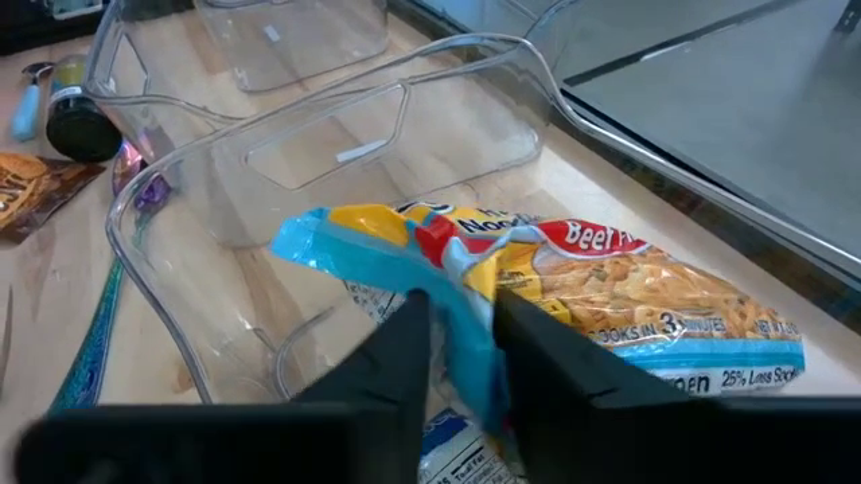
Would swinging the camera left bring the snack bag at 653,308 closer to the middle of the image?

no

Taking leftward in the camera view as positive, is the sideways position of the packet at 41,180 minus that of the gripper negative or positive?

positive

